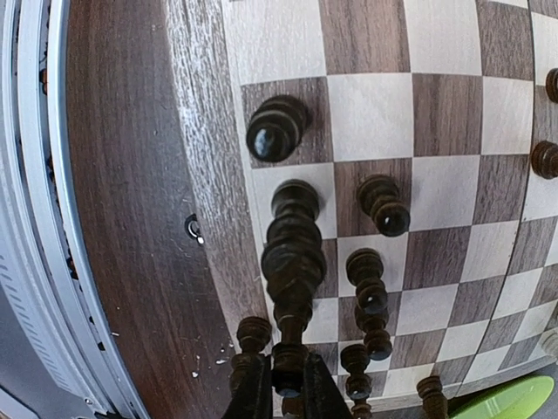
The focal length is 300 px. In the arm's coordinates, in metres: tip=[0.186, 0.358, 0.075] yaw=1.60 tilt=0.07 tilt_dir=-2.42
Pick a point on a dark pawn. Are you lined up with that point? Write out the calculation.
Dark pawn: pixel (277, 126)
Going straight down, the gripper lands at: (288, 366)
Error right in the image: about -0.001 m
Error up in the image: about 0.078 m
Image right, in the arm's axes = (cos(yaw), sin(yaw)) = (cos(1.60), sin(1.60)) = (-0.029, 1.000)
Image up, in the arm's axes = (-sin(yaw), cos(yaw)) = (-1.000, -0.029)
Move = error right * image right + error up * image up = -0.001 * (-0.029, 1.000) + 0.078 * (-1.000, -0.029) = (-0.078, -0.003) m
New position = tip + move = (0.186, 0.358) + (-0.078, -0.003) = (0.108, 0.355) m
Length of the move = sqrt((-0.078)^2 + (-0.003)^2) = 0.078 m
Lined up (within 0.02 m)? 0.078 >= 0.02, so no
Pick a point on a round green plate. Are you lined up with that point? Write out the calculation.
Round green plate: pixel (506, 406)
Going straight down, the gripper lands at: (288, 366)
Error right in the image: about 0.235 m
Error up in the image: about -0.198 m
Image right, in the arm's axes = (cos(yaw), sin(yaw)) = (cos(1.60), sin(1.60)) = (-0.029, 1.000)
Image up, in the arm's axes = (-sin(yaw), cos(yaw)) = (-1.000, -0.029)
Move = error right * image right + error up * image up = 0.235 * (-0.029, 1.000) + (-0.198) * (-1.000, -0.029) = (0.191, 0.241) m
New position = tip + move = (0.186, 0.358) + (0.191, 0.241) = (0.377, 0.599) m
Length of the move = sqrt(0.191^2 + 0.241^2) = 0.308 m
Lined up (within 0.02 m)? 0.308 >= 0.02, so no
